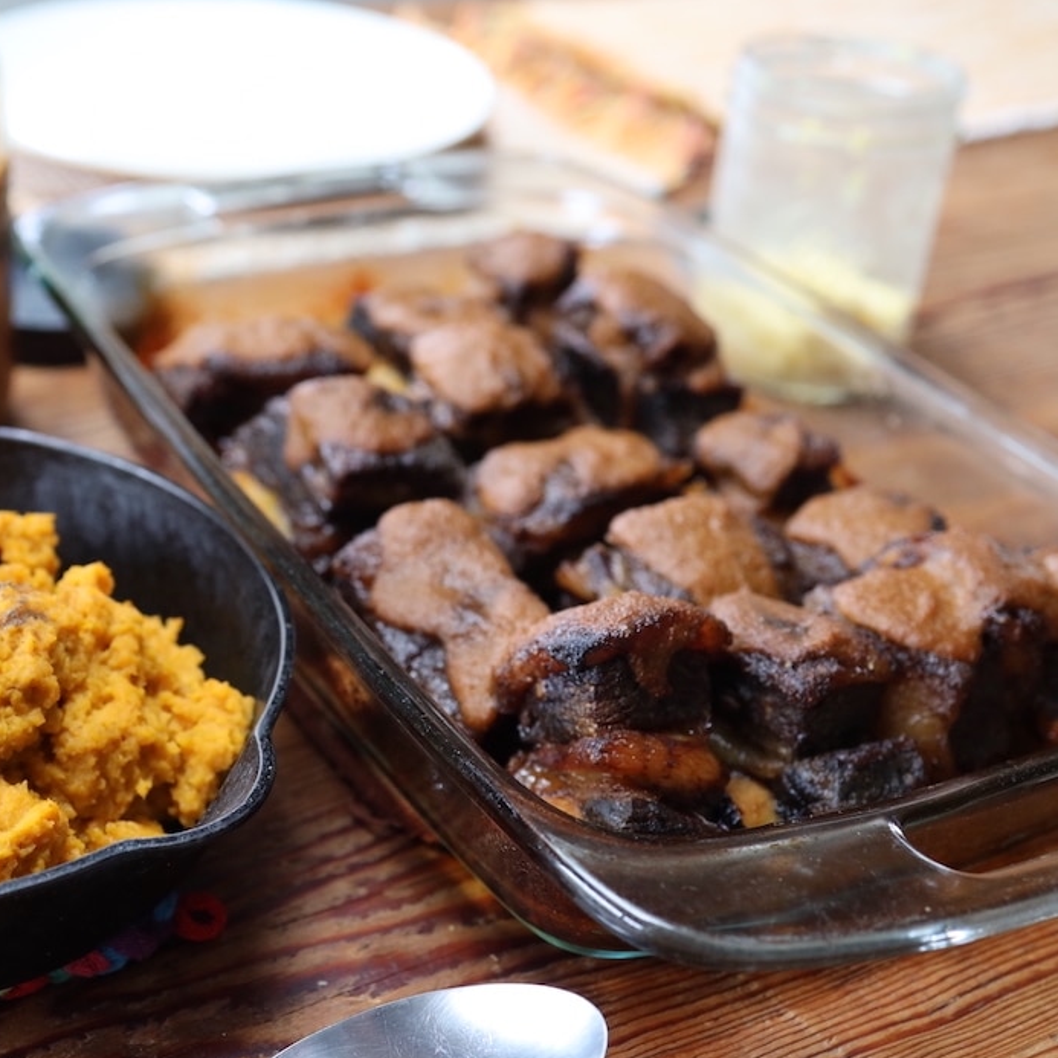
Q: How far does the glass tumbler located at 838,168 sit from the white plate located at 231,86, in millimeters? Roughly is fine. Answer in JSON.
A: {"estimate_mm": 280}
